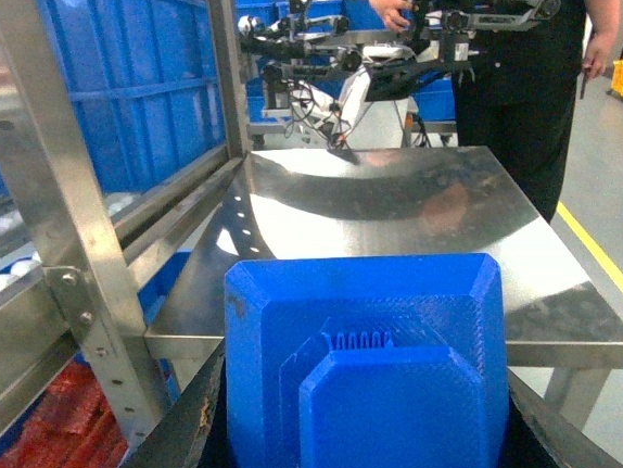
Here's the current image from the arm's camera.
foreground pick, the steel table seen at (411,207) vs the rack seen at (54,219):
rack
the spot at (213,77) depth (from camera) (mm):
1027
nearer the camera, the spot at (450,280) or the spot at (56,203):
spot at (450,280)
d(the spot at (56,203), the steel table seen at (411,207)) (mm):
543
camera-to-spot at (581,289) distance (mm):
524
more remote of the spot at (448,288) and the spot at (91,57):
spot at (91,57)
